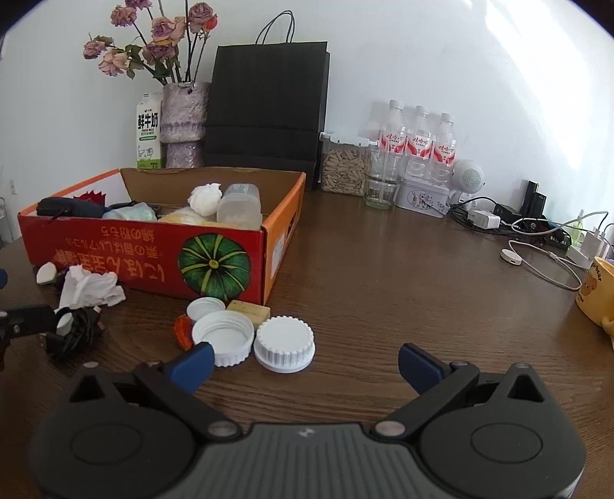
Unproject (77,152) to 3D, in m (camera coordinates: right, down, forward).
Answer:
(-0.836, -0.456, 0.710)

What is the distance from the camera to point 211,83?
49.2cm

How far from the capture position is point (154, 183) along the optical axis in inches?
15.83

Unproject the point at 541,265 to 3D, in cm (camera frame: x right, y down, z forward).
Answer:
(43.4, -2.2, 39.6)

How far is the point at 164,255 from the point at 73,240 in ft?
0.371

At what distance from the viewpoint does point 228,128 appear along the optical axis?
0.537 meters

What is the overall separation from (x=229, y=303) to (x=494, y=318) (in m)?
0.257

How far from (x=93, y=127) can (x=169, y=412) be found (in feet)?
3.479

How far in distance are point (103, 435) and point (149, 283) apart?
200 mm

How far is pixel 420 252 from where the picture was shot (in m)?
0.362

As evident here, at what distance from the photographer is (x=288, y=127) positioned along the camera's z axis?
519mm

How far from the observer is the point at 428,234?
428 mm

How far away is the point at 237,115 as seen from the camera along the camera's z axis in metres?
0.524

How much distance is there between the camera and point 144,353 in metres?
0.172

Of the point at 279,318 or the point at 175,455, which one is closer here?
the point at 175,455

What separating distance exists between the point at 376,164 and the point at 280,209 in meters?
0.376

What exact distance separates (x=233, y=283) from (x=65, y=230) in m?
0.183

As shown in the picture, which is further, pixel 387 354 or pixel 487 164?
pixel 487 164

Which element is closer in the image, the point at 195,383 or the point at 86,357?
the point at 195,383

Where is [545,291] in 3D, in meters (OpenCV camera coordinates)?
(0.349, 0.020, 0.310)

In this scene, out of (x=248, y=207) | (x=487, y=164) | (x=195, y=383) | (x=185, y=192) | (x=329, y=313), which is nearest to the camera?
(x=195, y=383)

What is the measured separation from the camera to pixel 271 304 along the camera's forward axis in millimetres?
237

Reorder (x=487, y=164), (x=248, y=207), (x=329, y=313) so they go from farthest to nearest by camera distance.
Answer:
1. (x=487, y=164)
2. (x=248, y=207)
3. (x=329, y=313)
